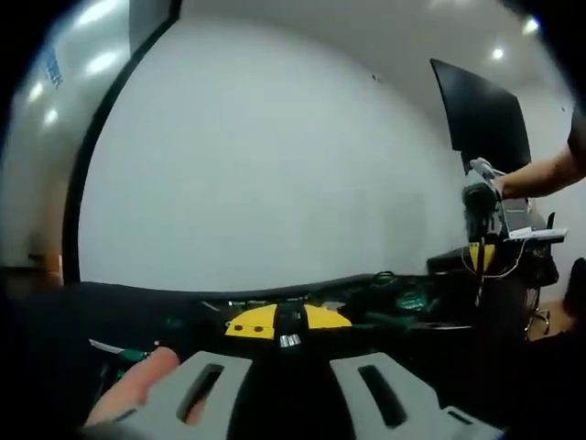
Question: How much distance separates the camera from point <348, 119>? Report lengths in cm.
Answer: 97.8 cm

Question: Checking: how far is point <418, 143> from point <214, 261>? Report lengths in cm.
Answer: 174.2 cm

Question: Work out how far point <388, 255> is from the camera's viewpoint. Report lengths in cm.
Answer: 95.9 cm

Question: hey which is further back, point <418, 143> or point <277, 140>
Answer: point <418, 143>

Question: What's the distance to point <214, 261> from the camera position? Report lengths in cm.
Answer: 57.8 cm

